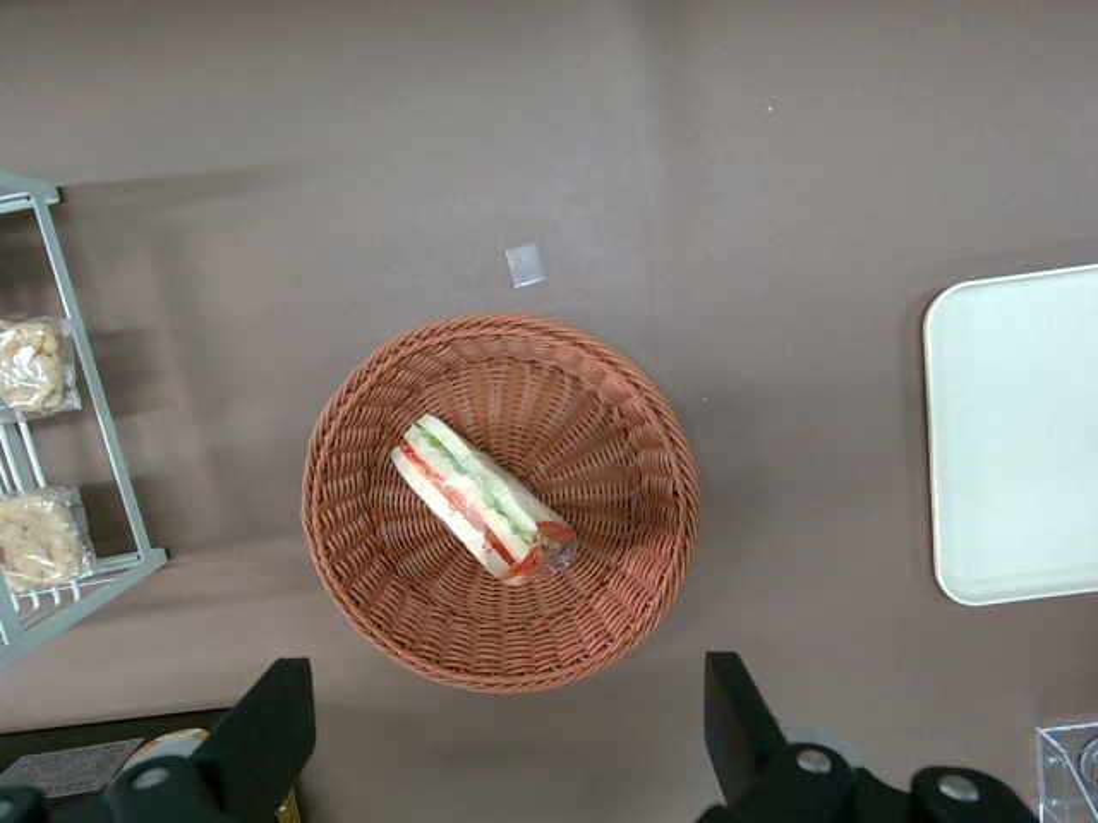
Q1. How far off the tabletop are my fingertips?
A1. The fingertips are 381mm off the tabletop.

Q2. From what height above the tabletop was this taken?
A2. The lens's height over the tabletop is 533mm.

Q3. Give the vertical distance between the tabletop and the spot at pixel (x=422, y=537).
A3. Relative to the tabletop, the height of the spot at pixel (x=422, y=537) is 17mm.

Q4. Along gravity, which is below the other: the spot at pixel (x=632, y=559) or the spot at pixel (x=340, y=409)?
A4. The one that's lower is the spot at pixel (x=632, y=559).

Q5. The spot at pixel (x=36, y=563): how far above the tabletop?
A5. Relative to the tabletop, the height of the spot at pixel (x=36, y=563) is 118mm.

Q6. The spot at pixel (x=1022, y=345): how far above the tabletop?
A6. Relative to the tabletop, the height of the spot at pixel (x=1022, y=345) is 0mm.

